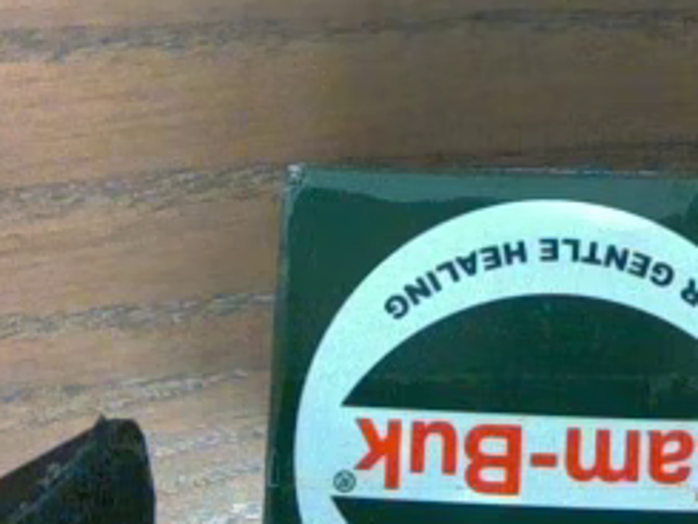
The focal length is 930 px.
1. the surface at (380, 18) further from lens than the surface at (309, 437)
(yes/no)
Yes
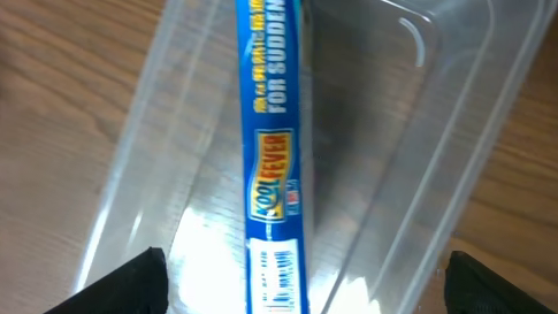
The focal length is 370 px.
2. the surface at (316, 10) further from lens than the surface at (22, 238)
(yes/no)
No
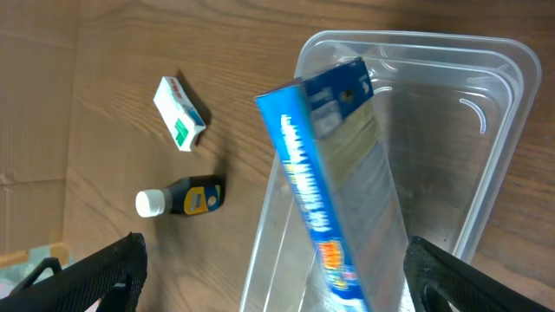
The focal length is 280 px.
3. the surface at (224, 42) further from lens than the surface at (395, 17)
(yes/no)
Yes
